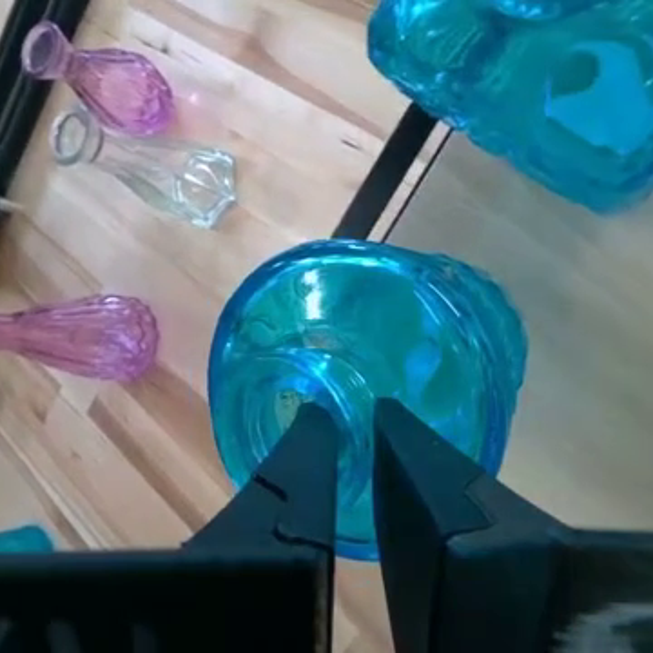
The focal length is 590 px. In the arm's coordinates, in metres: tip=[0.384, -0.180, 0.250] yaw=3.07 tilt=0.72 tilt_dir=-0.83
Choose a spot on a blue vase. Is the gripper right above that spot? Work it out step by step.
Blue vase: at (438, 347)
Going straight down, the gripper lands at: (563, 404)
Error right in the picture ≈ 0.012 m (as if seen from straight overhead; perspective puts the point's pixel left of the landing spot)
Error up in the picture ≈ 0.016 m
Picture right, in the arm's axes = (cos(yaw), sin(yaw)) = (cos(3.07), sin(3.07)) = (-0.997, 0.072)
Picture up, in the arm's axes = (-sin(yaw), cos(yaw)) = (-0.072, -0.997)
Move = error right × picture right + error up × picture up = 0.012 × (-0.997, 0.072) + 0.016 × (-0.072, -0.997) = (-0.013, -0.015) m
Target = tip + move = (0.384, -0.180) + (-0.013, -0.015) = (0.371, -0.195) m
Distance to move = √((-0.013)² + (-0.015)²) = 0.01985 m
Lined up (within 0.02 m)? 0.01985 < 0.02, so yes
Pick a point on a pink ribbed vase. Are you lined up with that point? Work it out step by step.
Pink ribbed vase: at (87, 336)
Going straight down, the gripper lands at: (563, 404)
Error right in the picture ≈ -0.308 m
Error up in the picture ≈ 0.047 m
Picture right, in the arm's axes = (cos(yaw), sin(yaw)) = (cos(3.07), sin(3.07)) = (-0.997, 0.072)
Picture up, in the arm's axes = (-sin(yaw), cos(yaw)) = (-0.072, -0.997)
Move = error right × picture right + error up × picture up = -0.308 × (-0.997, 0.072) + 0.047 × (-0.072, -0.997) = (0.304, -0.069) m
Target = tip + move = (0.384, -0.180) + (0.304, -0.069) = (0.688, -0.249) m
Distance to move = √(0.304² + (-0.069)²) = 0.312 m
Lined up (within 0.02 m)? 0.312 ≥ 0.02, so no
